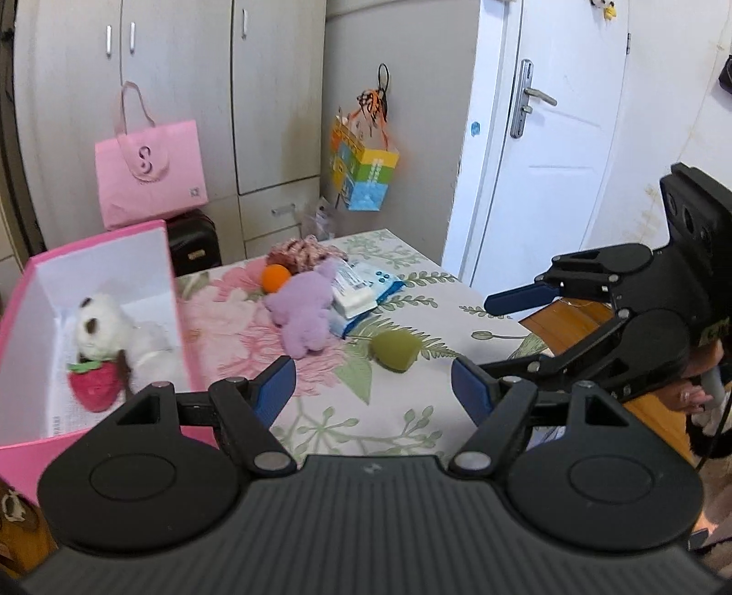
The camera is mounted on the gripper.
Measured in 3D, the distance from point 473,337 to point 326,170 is 1.020 m.
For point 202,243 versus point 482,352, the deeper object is point 202,243.
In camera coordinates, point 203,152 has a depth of 0.935 m.
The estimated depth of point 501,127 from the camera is 0.753 m.
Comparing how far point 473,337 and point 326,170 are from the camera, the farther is point 326,170.
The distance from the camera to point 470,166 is 0.776 m.
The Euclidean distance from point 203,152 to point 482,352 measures 0.992 m.
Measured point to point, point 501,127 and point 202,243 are 0.850 m apart.
